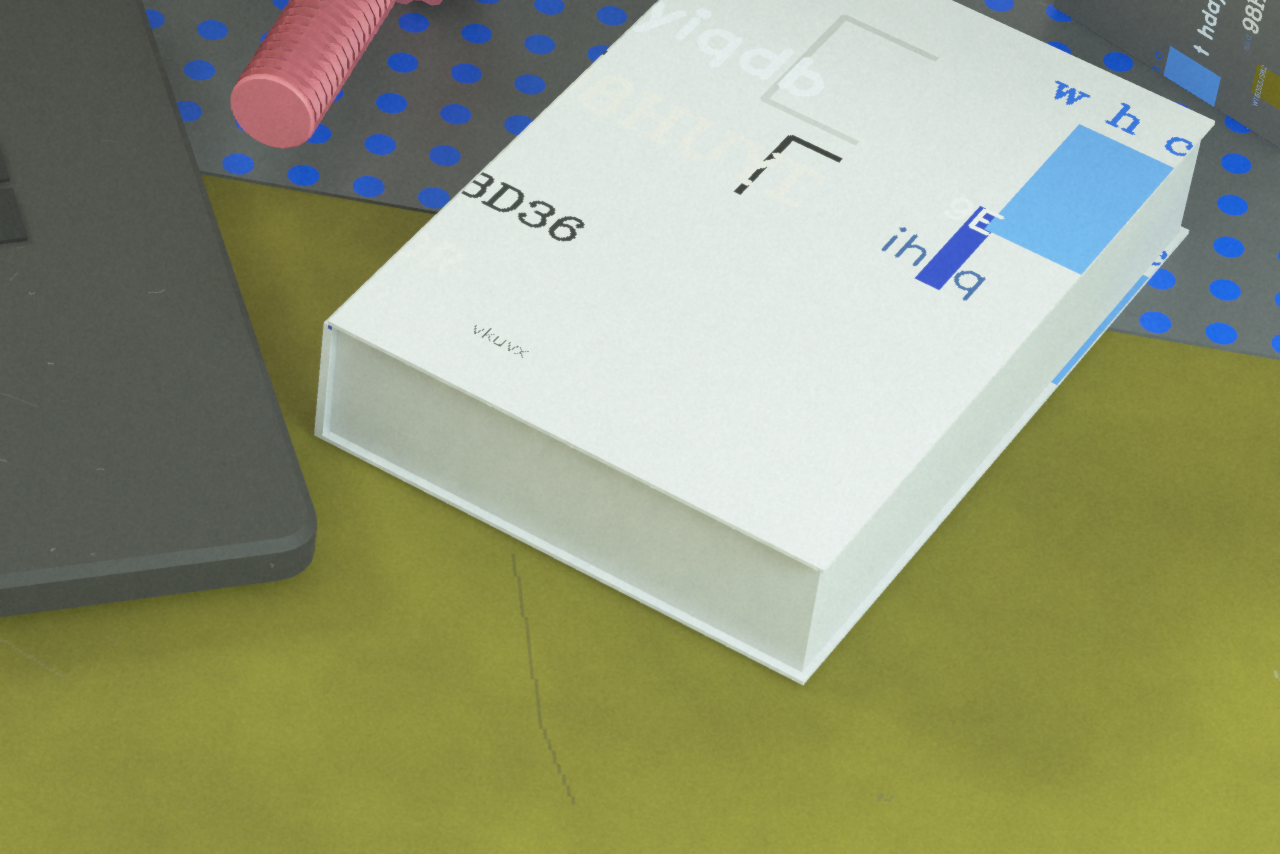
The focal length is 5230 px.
What's the camera's distance to the book @ (762, 301) (meters)? -> 1.075 m
What's the depth of pixel (709, 563) in this frame (meters)? -> 1.041 m
What's the camera's distance to pixel (696, 543) (meters)? -> 1.039 m
Let me know the depth of pixel (365, 838). Give it in meters. -> 1.003 m
please estimate depth for pixel (860, 598)
Give it in meters. -> 1.058 m
Find the depth of pixel (620, 557). Give it in meters. -> 1.054 m
At what distance from the camera does pixel (174, 117) appear (meters)? -> 1.129 m
How far does the camera sit from pixel (238, 222) (meters)? -> 1.127 m
